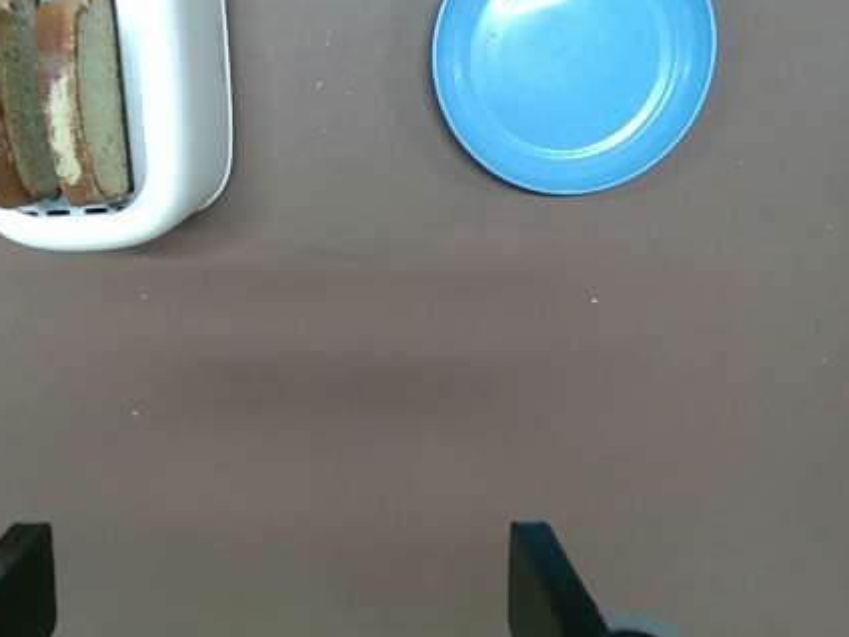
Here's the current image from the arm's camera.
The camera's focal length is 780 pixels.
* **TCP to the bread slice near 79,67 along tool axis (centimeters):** 21
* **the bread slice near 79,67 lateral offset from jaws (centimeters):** 11 to the left
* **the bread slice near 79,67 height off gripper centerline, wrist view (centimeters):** 13 up
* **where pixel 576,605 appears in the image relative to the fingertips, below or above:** below
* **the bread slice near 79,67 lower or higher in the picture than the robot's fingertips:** higher
